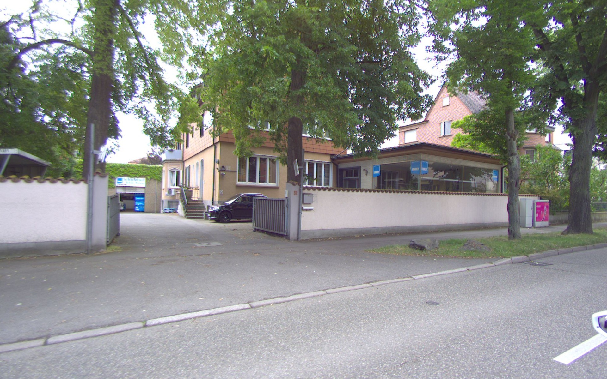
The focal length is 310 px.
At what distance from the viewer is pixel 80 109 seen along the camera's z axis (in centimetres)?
986

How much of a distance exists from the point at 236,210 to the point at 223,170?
3.00 m

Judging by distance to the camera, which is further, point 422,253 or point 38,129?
point 38,129

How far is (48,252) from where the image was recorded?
7.15 m

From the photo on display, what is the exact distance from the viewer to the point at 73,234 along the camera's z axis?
748 centimetres

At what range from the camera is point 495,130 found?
448 inches

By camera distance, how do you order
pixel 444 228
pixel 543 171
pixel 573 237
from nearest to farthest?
pixel 573 237 < pixel 444 228 < pixel 543 171

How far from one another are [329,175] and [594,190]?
21.6 metres

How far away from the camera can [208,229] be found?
12.0 m

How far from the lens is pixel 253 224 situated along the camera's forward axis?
12.4 m

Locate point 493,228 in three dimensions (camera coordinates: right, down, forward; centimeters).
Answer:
(922, 173, 1531)

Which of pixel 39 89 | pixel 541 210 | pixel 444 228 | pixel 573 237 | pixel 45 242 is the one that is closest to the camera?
pixel 45 242

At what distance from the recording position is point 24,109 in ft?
30.3

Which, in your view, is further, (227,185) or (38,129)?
(227,185)

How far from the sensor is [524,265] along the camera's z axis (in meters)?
7.60

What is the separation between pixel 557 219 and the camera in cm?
2114

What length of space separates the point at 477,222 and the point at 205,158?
17.1 metres

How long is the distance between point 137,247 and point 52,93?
470 centimetres

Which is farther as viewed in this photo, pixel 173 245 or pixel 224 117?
pixel 224 117

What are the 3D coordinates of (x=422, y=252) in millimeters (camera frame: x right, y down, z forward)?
(3252, 1622, 8679)

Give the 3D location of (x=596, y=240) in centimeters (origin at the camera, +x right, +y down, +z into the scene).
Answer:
(1072, 173, 1147)

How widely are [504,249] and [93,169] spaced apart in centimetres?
1102

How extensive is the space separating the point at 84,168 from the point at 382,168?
2164 cm
